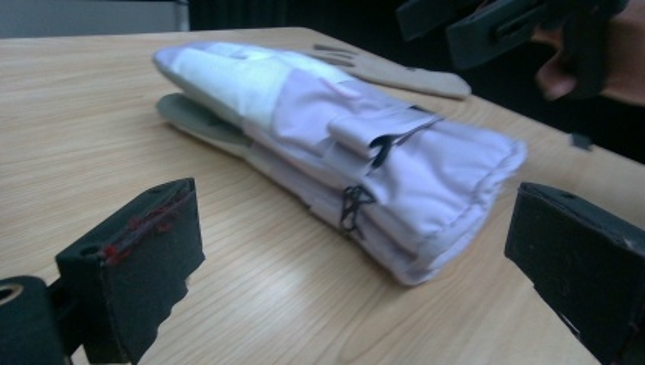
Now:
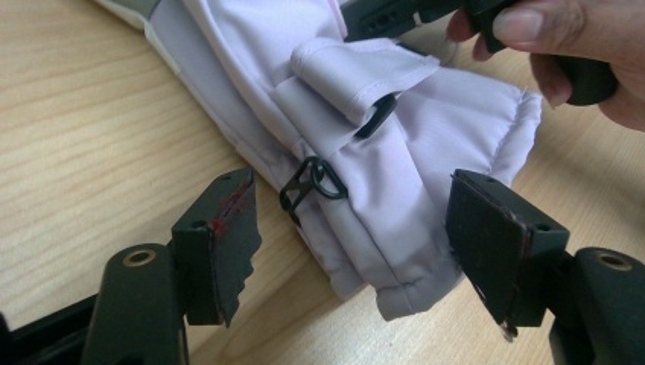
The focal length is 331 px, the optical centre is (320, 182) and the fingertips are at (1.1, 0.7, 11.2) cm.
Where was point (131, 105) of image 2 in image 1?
[245, 208]
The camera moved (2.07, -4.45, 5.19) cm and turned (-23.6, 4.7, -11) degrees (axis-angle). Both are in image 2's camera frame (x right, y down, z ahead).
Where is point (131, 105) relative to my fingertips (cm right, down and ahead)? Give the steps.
Match in image 1: (245, 208)
Lens distortion: small
With the camera's turn undone = (245, 208) rotated by (23.6, -4.7, 11) degrees = (220, 47)
Shift in x = 220 - 131 = 89 px
Pixels from centre = 220 - 320 = -100 px
Depth = (focal length * move right - pixels from centre * move ahead) / shift = (331 * 2.07 - (-100) * 5.19) / 89 = (685.17 - (-519)) / 89 = 1204.17 / 89 = 13.5 cm
Right of the camera = (x - centre x) * depth / focal length = (131 - 320) * 13.5 / 331 = -7.7 cm
Down from the camera = (y - centre y) * depth / focal length = (105 - 182) * 13.5 / 331 = -3.1 cm
From the fingertips = (right, down, depth) - fingertips = (-7.7, -3.1, 13.5) - (1.1, 0.7, 11.2) = (-8.8, -3.8, 2.3) cm
Would the fingertips close on that exact spot? no
